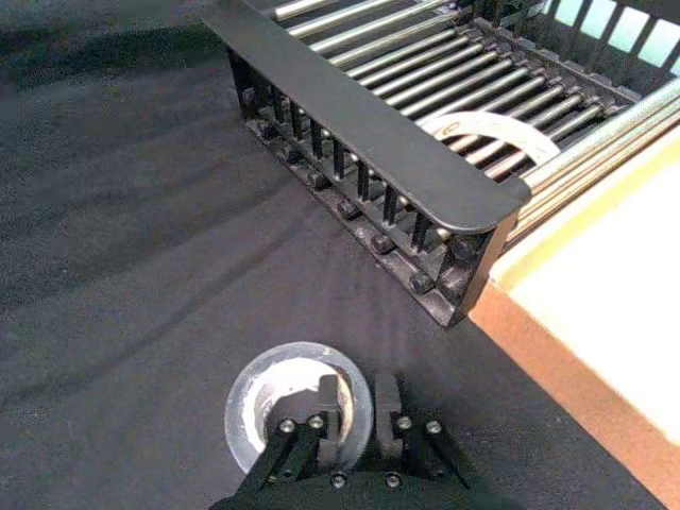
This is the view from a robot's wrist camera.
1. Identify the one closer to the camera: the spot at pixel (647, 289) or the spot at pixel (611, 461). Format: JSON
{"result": "spot at pixel (611, 461)"}
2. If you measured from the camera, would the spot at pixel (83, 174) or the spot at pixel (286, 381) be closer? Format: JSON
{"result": "spot at pixel (286, 381)"}
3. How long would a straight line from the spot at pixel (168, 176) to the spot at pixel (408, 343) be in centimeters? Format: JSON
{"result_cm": 19.7}
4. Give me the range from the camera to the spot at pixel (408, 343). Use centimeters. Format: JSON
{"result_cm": 20.8}
